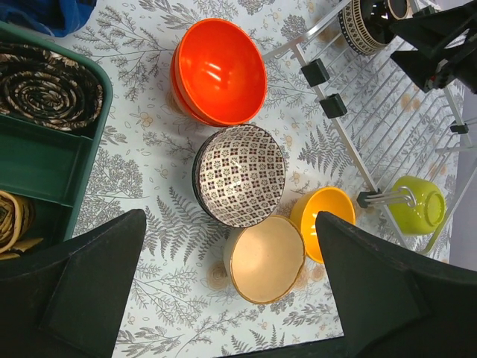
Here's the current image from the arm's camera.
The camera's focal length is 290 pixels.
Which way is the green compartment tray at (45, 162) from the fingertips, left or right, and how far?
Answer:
Left by 19.1 cm.
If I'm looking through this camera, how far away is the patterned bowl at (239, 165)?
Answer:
37.8 cm.
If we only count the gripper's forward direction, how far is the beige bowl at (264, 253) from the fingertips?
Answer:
10.7 cm.
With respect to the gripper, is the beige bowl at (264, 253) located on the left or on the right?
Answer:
Right.
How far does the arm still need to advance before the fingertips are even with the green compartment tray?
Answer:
12.2 cm.
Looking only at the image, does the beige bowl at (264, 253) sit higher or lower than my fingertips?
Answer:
Lower.
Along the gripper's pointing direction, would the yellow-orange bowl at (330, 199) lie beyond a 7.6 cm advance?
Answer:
Yes.
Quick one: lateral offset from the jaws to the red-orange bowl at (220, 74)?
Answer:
Left by 1.4 cm.
